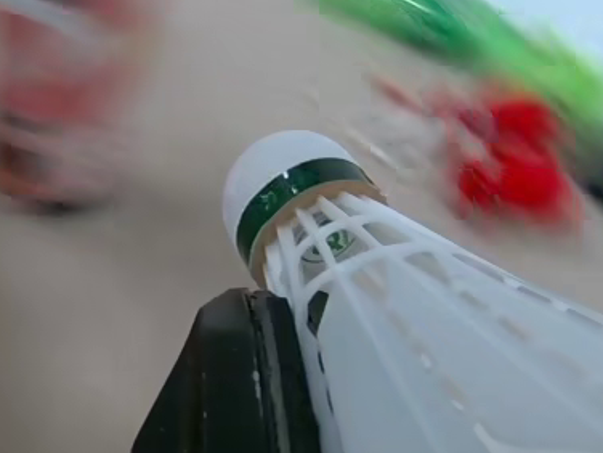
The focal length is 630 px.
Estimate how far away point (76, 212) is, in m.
0.298
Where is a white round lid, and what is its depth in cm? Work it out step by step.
Location: (283, 150)
Edges: (223, 207), (326, 137)
Apparent span = √((326 − 223)² + (207 − 137)²) = 125 px
True span ≈ 2.1 cm
Distance from the camera = focal length × true span ÷ apparent span = 630 × 2.1 ÷ 125 = 10.6 cm
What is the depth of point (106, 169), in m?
0.289
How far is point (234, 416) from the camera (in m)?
0.061
